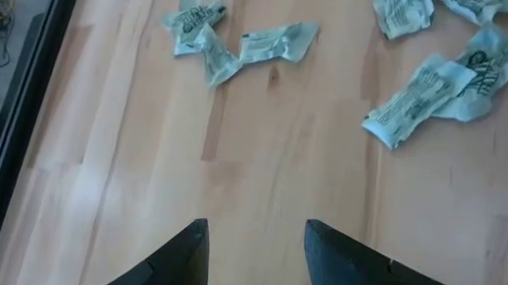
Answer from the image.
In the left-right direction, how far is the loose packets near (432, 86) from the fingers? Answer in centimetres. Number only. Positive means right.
10.3
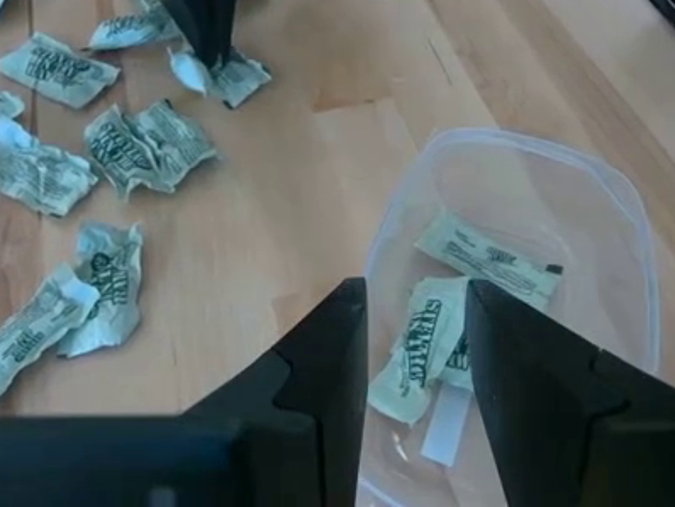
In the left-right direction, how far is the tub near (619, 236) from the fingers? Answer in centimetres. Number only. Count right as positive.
10.5
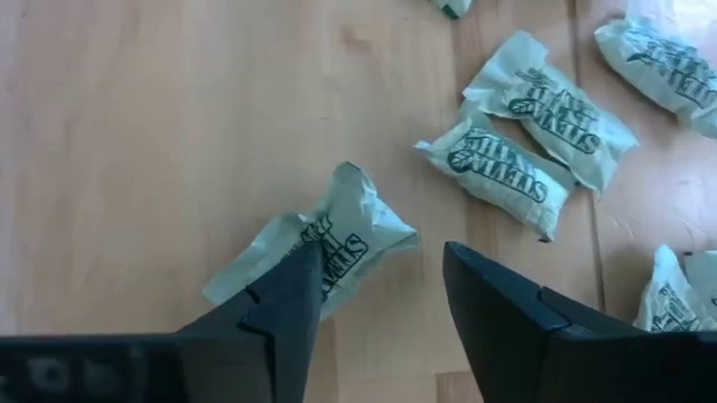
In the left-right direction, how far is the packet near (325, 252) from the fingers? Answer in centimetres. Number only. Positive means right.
-1.9
